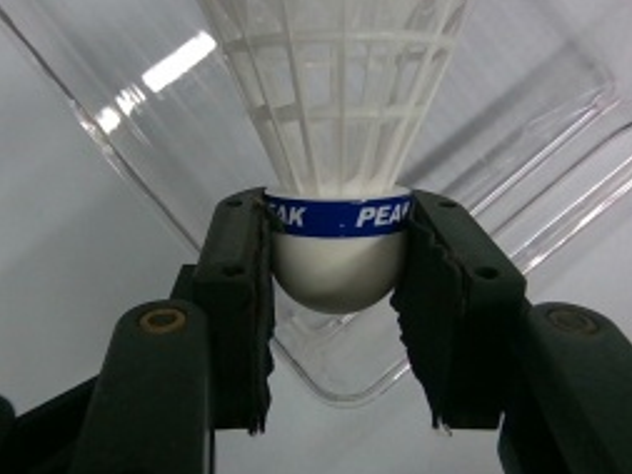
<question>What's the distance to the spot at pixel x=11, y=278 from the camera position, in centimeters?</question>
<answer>18.9cm.</answer>
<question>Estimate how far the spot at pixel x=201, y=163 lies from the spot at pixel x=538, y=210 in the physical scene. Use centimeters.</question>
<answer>12.6cm.</answer>
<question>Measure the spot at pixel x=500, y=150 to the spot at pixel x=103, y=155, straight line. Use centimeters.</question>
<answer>14.6cm.</answer>
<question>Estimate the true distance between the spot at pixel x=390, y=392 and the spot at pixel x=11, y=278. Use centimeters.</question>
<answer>14.3cm.</answer>
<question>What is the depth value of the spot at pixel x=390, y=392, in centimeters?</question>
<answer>20.1cm.</answer>
